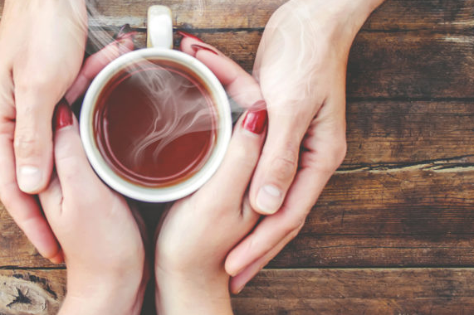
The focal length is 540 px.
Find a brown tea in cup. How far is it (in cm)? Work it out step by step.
Location: (154, 123)
Endpoints: (149, 60), (159, 186)
Size in pixels = √((159 - 149)² + (186 - 60)²) = 126 px
True size ≈ 7.5 cm
Depth = focal length × true size / size in pixels = 540 × 7.5 / 126 = 32.1 cm
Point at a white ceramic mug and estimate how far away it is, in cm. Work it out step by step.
Location: (142, 56)
Endpoints: (152, 201), (162, 5)
Size in pixels = √((162 - 152)² + (201 - 5)²) = 196 px
True size ≈ 10.3 cm
Depth = focal length × true size / size in pixels = 540 × 10.3 / 196 = 28.4 cm
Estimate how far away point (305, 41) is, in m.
0.299
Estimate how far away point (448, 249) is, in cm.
35.6
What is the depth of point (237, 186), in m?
0.288
